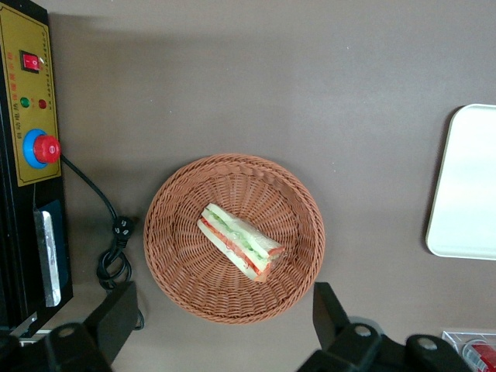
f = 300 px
Question: Which side of the sandwich, left or right as the camera sees it, would you poke so that it slides farther from the red stop button near x=46, y=149?
Answer: left

Question: In a smallest-to-largest lineup, would putting the sandwich after the round reddish-brown wicker basket near x=178, y=264 be a mistake?
Answer: yes

Question: Which side of the red stop button near x=46, y=149, left or right in the camera view, faces away from the sandwich?
Answer: left

Question: Is it a mistake to try to cover the round reddish-brown wicker basket near x=178, y=264 with a cloth cut exactly to the outline of the sandwich?
Answer: yes

Question: Rotating the image by a full turn, which half holds the cream tray near x=467, y=187, right or left?
Answer: right

